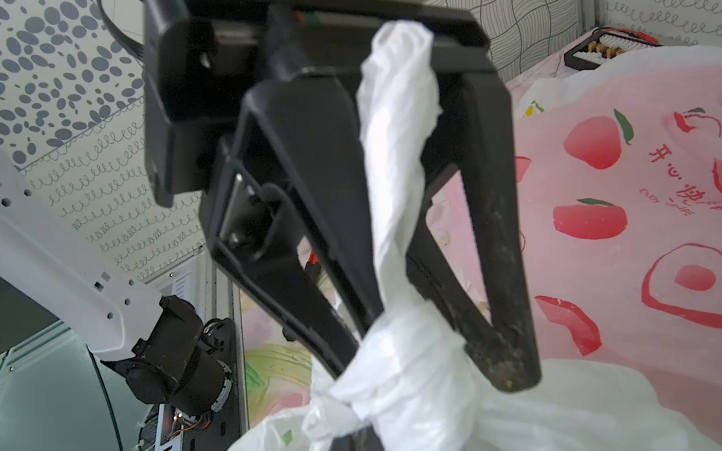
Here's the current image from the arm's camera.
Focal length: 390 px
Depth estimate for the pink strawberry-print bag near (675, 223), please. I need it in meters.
0.303
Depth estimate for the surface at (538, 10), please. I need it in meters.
0.680
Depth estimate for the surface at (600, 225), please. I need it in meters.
0.328
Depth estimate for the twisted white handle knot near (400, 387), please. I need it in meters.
0.079
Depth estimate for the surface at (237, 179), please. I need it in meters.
0.092
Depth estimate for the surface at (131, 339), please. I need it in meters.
0.360
